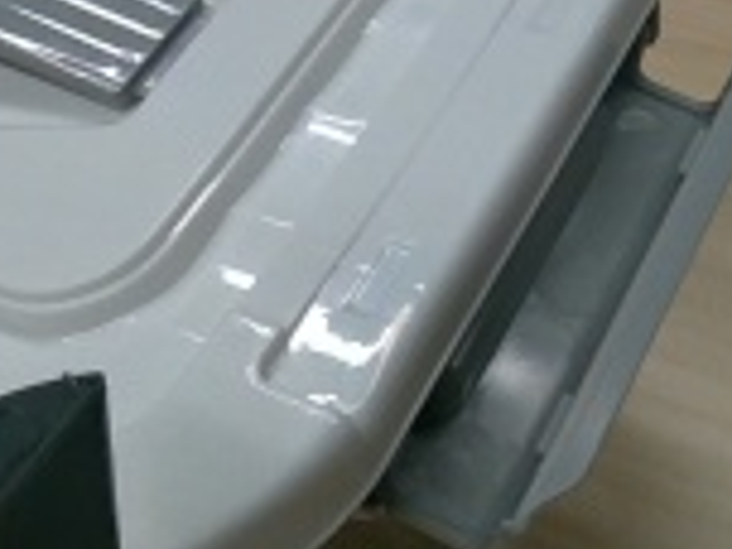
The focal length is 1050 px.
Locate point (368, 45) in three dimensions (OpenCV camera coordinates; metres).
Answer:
(0.001, -0.036, 0.169)

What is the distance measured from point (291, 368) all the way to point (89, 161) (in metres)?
0.052

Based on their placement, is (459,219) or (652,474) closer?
(459,219)

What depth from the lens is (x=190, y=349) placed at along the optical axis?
141 mm

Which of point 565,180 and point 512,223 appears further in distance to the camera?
point 565,180

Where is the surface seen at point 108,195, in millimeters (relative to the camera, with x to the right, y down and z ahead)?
(-37, -11, 157)

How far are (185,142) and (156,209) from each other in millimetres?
12

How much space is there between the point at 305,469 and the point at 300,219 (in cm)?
4.0

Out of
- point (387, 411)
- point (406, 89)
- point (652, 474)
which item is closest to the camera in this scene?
point (387, 411)

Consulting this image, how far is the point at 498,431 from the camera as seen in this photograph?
0.487ft

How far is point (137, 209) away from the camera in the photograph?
0.506ft

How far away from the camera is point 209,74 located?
16.7cm

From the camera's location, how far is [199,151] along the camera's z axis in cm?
15.8

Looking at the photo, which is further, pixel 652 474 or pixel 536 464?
pixel 652 474

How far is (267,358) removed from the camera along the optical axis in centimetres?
13.4

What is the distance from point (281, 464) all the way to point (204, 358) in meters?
0.020

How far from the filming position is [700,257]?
0.281 metres

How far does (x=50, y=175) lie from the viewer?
0.531 feet

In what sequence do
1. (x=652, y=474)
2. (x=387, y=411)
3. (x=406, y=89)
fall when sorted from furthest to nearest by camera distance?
(x=652, y=474), (x=406, y=89), (x=387, y=411)

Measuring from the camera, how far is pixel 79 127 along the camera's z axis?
0.546 ft

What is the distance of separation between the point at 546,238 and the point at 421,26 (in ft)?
0.127

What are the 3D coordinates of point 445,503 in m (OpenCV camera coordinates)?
(0.011, 0.032, 0.144)
